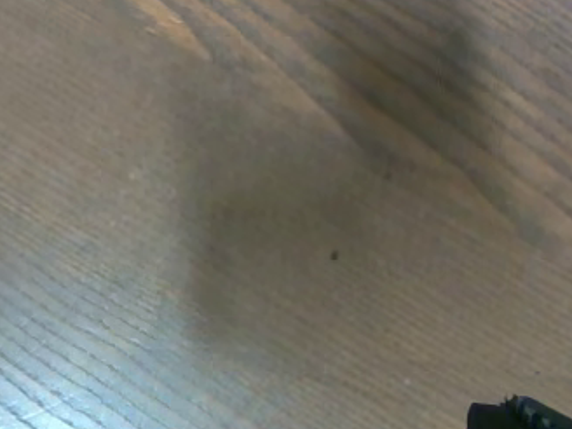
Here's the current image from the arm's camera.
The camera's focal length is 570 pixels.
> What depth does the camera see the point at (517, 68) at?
Roughly 28.5 centimeters.
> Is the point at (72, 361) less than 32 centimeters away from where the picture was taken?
Yep
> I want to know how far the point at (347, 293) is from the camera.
25.3 centimeters.
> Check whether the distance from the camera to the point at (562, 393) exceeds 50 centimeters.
Nope
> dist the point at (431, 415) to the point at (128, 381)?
About 13.2 centimeters, straight-line.
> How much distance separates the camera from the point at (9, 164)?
Depth: 23.6 centimeters.
